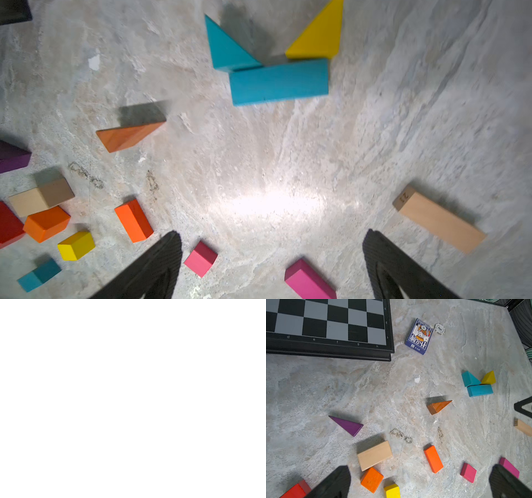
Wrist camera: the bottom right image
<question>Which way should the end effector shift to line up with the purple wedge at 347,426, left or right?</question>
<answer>Left.</answer>
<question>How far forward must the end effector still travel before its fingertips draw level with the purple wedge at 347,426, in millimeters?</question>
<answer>Roughly 148 mm.</answer>
